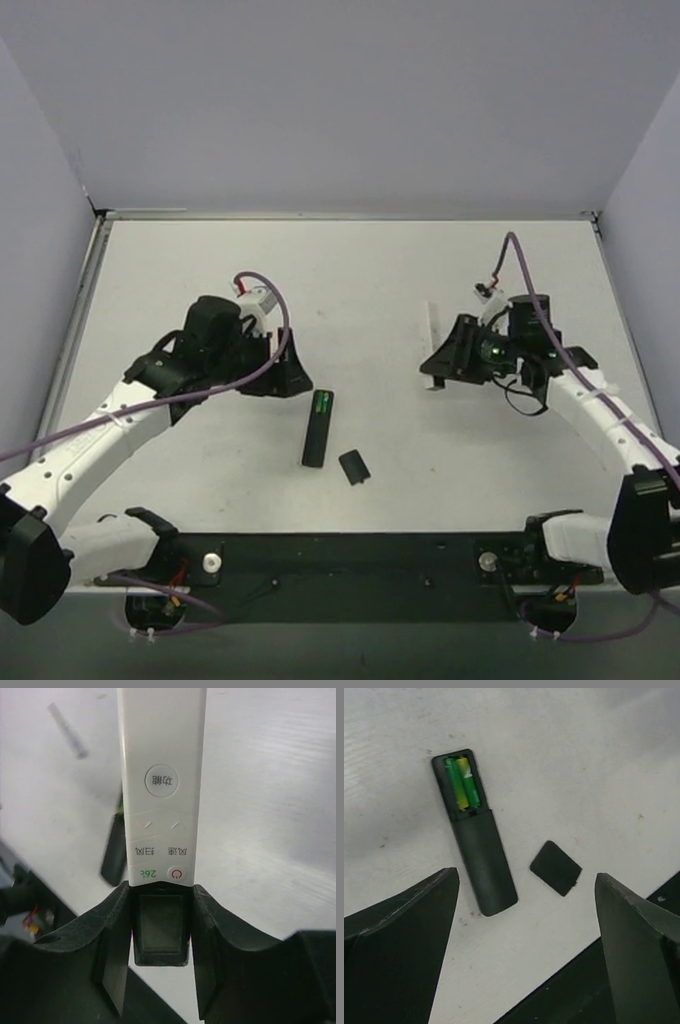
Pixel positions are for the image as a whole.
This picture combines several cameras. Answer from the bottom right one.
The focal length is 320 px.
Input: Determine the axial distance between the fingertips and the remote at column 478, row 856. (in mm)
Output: Roughly 88 millimeters.
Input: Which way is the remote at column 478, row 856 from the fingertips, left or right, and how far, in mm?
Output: Left: 47 millimeters.
